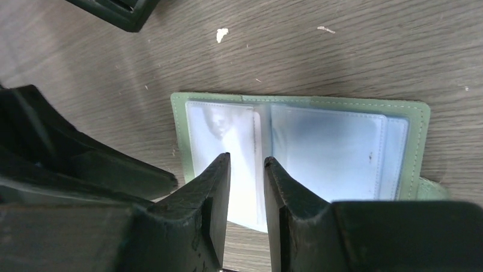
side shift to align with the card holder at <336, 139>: right 1.9 in
